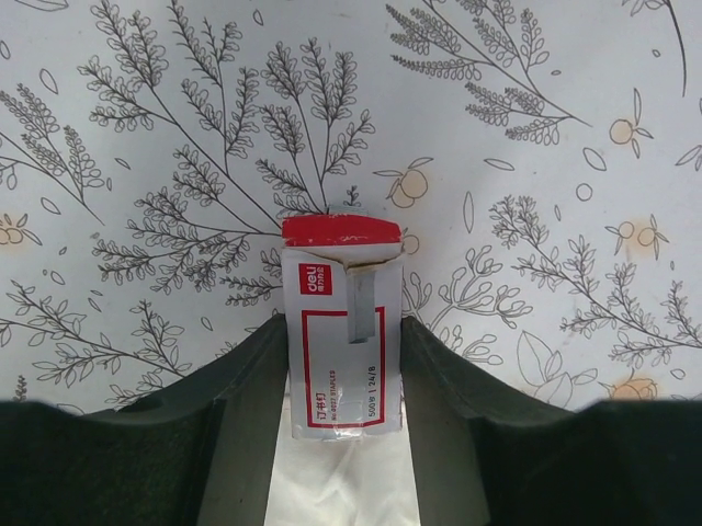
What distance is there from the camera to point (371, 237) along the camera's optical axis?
0.13 metres

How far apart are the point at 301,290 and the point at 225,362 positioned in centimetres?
3.7

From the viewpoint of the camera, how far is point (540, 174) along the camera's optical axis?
0.473 ft

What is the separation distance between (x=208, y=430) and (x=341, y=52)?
0.366 ft

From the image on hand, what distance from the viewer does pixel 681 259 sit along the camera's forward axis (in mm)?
158

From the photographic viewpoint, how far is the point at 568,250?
0.15 m

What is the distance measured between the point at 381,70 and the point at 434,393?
97 millimetres

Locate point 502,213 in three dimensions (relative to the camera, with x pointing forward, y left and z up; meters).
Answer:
(0.147, -0.051, 0.019)

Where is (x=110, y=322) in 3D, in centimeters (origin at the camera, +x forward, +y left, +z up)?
(14.5, 8.3, -1.8)

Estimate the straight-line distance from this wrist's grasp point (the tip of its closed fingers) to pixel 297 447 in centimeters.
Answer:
5.3

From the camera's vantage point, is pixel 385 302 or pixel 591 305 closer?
pixel 385 302

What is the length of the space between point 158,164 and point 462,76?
0.325ft

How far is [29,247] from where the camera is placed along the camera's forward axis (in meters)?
0.14

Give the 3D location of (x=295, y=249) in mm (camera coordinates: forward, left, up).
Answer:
(127, 17, 6)

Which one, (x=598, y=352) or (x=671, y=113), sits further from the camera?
(x=598, y=352)

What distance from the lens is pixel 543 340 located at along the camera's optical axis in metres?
0.16

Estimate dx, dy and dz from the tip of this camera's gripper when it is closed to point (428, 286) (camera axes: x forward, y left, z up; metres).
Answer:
(0.002, -0.030, 0.012)

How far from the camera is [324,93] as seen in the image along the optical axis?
13.1cm

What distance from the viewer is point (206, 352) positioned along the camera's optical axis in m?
0.15

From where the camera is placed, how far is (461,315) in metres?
0.16

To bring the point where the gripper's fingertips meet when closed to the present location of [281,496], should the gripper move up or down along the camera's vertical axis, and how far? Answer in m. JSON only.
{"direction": "down", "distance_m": 0.069}

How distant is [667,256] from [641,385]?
0.05 metres

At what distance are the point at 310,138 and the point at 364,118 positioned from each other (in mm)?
18

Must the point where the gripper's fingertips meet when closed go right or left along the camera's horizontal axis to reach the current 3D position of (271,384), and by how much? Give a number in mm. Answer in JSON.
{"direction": "left", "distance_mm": 18}

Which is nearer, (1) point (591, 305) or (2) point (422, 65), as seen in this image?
(2) point (422, 65)
